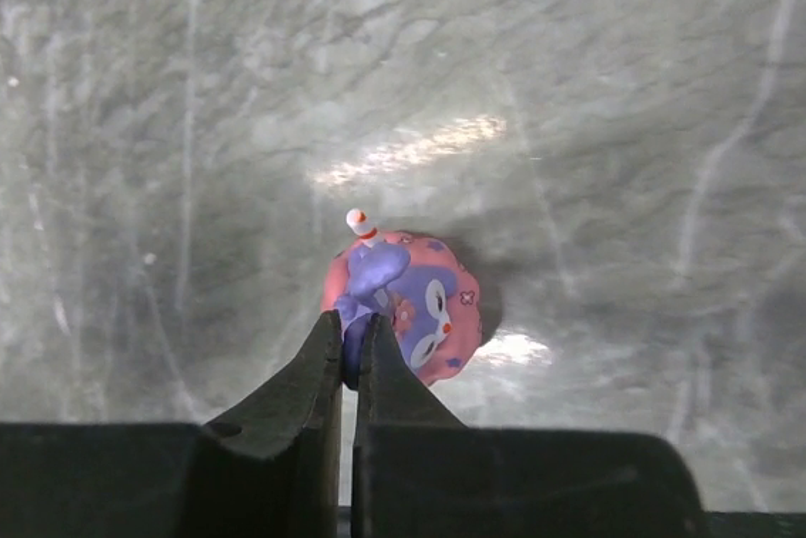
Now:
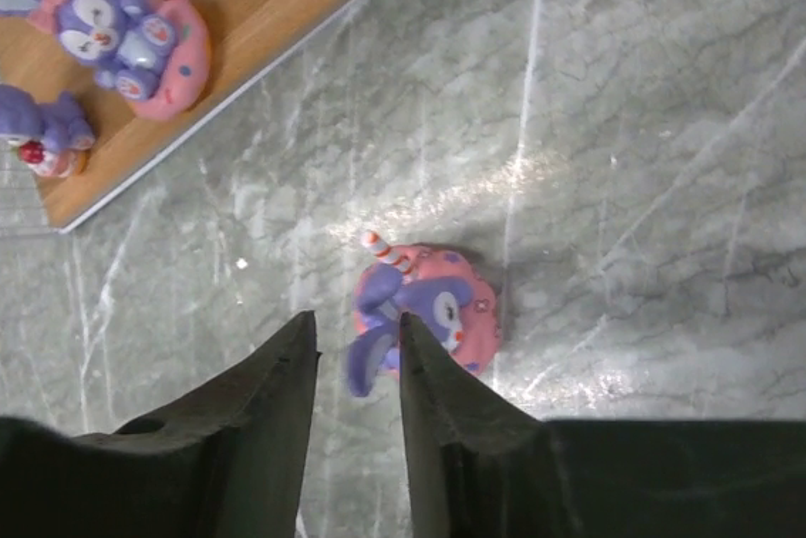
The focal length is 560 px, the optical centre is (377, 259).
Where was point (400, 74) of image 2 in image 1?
out of view
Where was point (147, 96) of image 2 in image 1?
out of view
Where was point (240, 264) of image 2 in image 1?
[12, 81]
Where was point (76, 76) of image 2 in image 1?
out of view
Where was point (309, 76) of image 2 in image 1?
out of view
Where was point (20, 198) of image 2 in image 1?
out of view
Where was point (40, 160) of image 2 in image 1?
out of view
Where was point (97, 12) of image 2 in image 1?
out of view
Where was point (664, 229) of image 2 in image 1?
[289, 7]
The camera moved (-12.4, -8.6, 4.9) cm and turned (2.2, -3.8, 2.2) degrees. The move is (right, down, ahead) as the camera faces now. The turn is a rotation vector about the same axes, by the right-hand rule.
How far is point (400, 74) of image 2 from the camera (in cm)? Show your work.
In image 1: out of view, so can't triangulate
Depth by eye: about 23.4 cm
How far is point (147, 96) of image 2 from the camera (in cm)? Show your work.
In image 1: out of view, so can't triangulate
Depth by eye: about 25.7 cm
